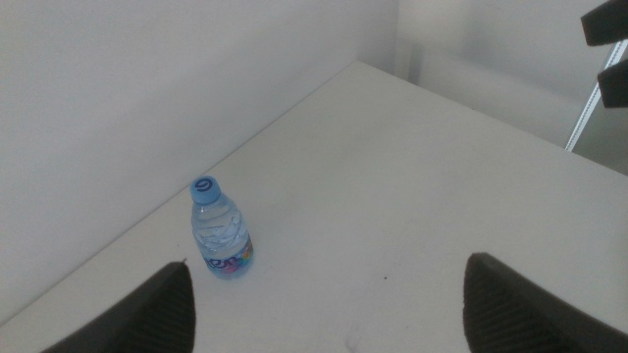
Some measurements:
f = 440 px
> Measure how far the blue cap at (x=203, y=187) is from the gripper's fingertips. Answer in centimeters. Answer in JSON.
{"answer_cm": 39.5}
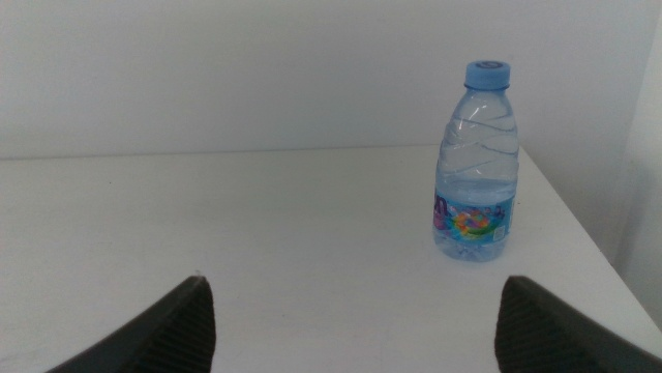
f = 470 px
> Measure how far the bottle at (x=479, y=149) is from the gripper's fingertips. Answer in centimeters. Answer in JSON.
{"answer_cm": 26.7}
